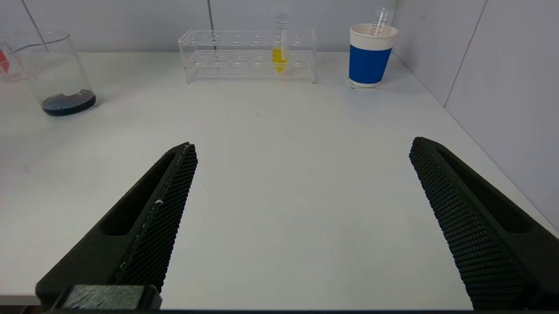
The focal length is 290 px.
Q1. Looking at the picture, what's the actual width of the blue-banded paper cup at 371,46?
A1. 6.3 cm

